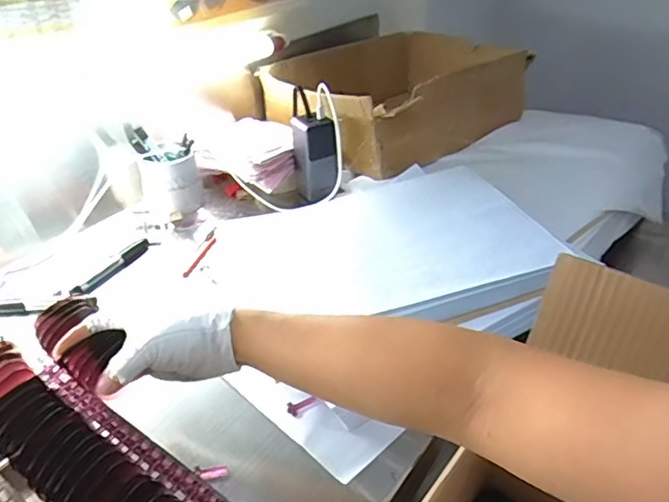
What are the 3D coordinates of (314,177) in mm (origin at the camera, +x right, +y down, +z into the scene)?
(-31, -114, 851)

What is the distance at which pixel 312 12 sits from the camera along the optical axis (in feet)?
4.727

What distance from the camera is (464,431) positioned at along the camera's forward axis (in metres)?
0.342

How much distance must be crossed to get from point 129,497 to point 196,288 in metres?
0.369

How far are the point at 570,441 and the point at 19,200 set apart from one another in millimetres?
859

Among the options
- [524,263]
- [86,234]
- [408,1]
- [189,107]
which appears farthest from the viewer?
[408,1]

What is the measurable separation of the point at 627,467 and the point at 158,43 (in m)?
0.863

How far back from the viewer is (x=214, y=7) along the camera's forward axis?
91.3 centimetres

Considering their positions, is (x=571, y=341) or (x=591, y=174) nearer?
(x=571, y=341)

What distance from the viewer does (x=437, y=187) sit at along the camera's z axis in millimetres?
824

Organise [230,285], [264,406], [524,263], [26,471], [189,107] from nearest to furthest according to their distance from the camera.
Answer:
[26,471] < [264,406] < [524,263] < [230,285] < [189,107]

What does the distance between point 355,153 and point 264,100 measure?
0.245 metres

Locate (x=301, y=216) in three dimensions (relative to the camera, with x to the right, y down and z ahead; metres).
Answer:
(-0.047, -0.050, 0.779)

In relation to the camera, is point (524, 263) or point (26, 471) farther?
point (524, 263)

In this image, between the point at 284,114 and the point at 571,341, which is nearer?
the point at 571,341

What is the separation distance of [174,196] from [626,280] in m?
0.651

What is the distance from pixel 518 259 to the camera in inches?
25.83

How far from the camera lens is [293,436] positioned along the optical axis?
504mm

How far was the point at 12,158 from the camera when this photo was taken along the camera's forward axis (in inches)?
32.76

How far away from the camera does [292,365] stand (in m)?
0.402

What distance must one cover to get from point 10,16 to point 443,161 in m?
0.664

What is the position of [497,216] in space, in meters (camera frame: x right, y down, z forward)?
(0.215, -0.045, 0.723)

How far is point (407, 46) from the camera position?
4.013 feet
